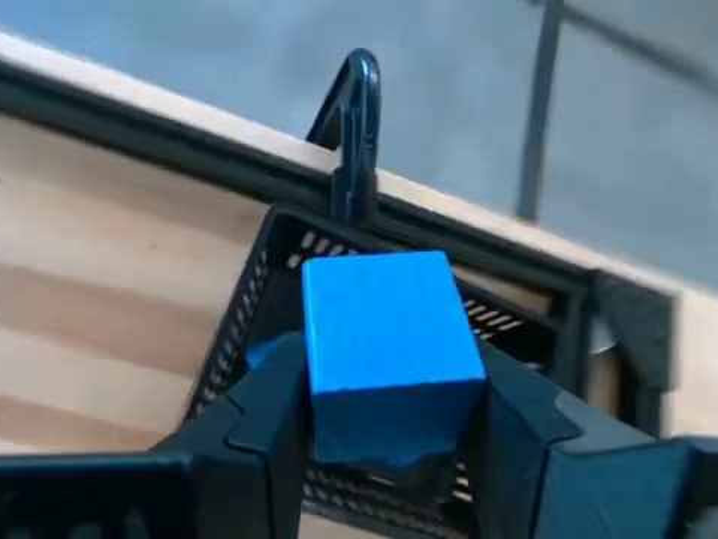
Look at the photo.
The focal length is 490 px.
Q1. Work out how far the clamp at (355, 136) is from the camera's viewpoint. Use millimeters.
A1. 243mm

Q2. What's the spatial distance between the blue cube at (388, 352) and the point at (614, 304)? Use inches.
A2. 10.0in

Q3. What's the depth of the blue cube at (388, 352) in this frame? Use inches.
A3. 3.3in

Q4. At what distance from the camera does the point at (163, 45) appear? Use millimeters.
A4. 1092mm

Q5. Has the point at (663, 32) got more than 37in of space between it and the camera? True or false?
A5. True

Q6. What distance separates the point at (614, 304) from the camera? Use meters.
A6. 0.292m

